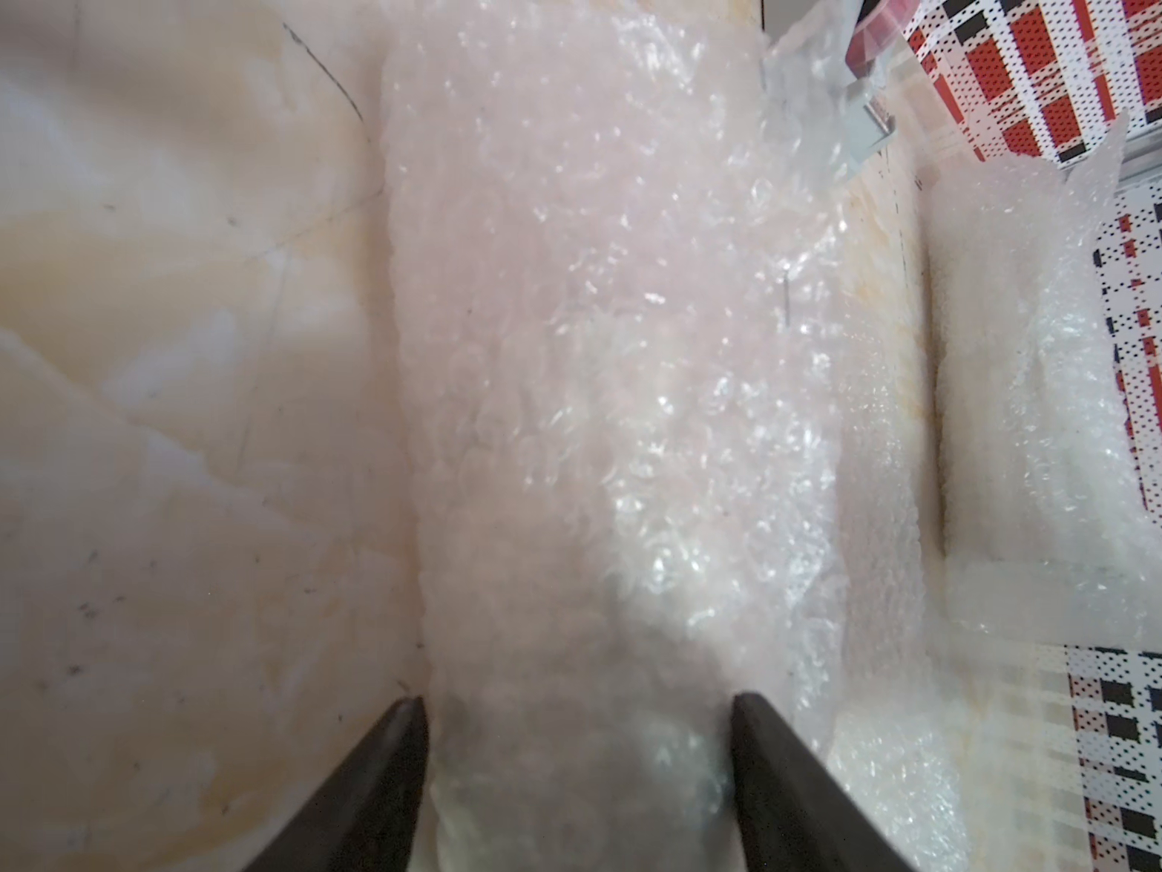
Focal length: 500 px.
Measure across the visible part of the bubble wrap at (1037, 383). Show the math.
Actual size: about 30.4 cm
Edge pixels: (994, 160), (1089, 644)
Apparent size = sqrt((1089 - 994)^2 + (644 - 160)^2) = 493 px
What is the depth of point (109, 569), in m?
0.086
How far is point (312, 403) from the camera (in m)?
0.108
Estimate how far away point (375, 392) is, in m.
0.115
